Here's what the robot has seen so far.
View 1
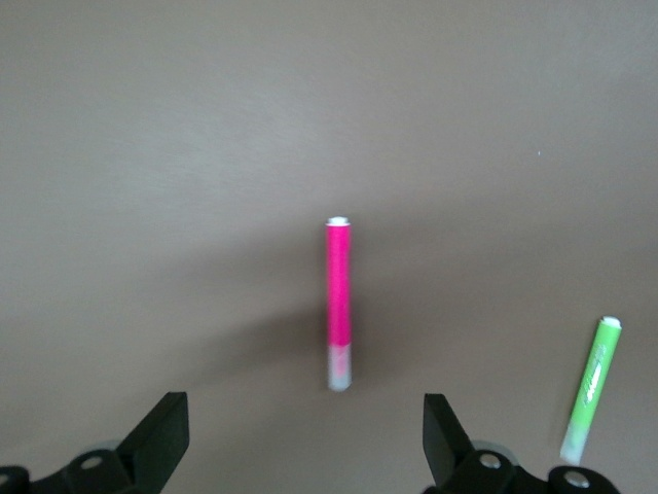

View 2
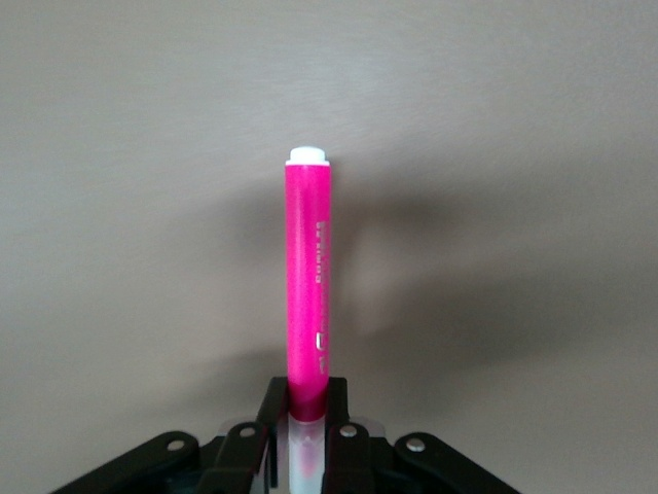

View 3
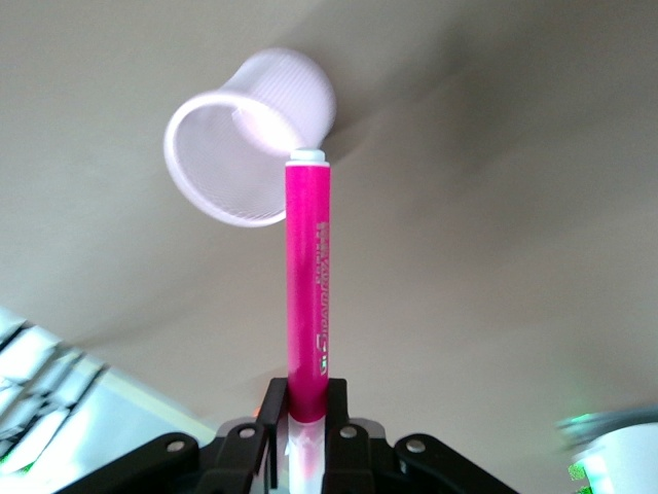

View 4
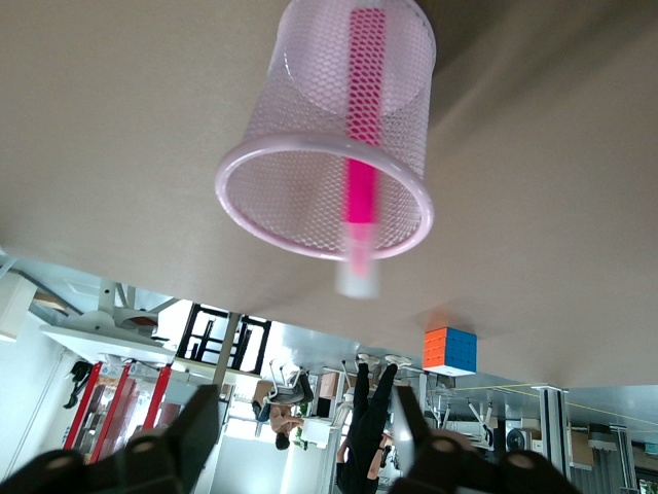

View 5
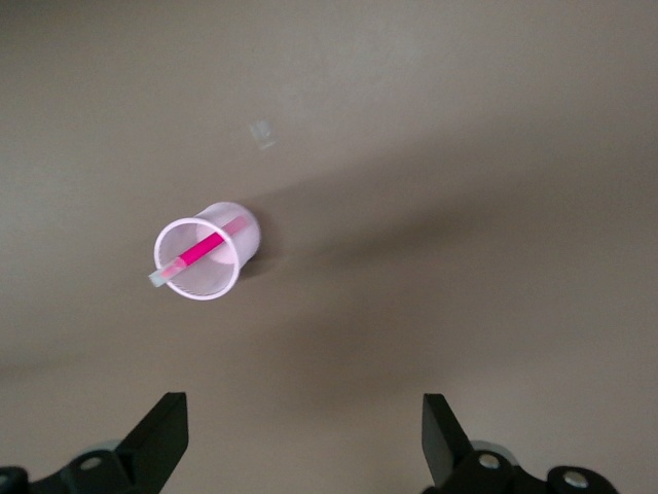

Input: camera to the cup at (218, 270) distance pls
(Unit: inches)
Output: 19.3
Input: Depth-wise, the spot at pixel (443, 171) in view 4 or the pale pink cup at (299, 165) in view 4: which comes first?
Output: pale pink cup at (299, 165) in view 4
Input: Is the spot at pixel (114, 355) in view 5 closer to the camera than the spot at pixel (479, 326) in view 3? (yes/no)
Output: no
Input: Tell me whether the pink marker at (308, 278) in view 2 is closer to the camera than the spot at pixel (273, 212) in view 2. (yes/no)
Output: yes
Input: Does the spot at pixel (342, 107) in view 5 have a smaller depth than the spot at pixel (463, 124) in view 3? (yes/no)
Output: no
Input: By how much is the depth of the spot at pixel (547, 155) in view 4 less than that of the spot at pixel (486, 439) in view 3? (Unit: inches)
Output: 14.2
